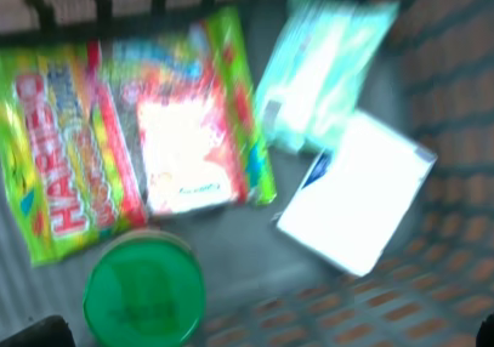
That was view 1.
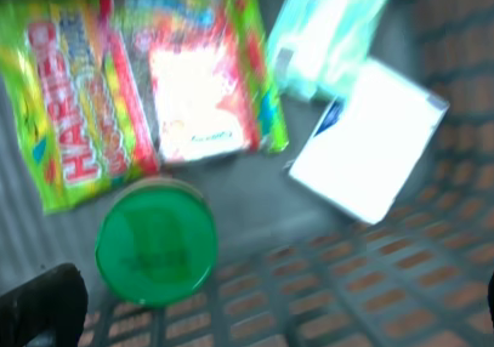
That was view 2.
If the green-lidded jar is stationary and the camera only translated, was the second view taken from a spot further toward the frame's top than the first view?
no

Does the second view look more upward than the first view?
no

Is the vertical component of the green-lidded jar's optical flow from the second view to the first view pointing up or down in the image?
down

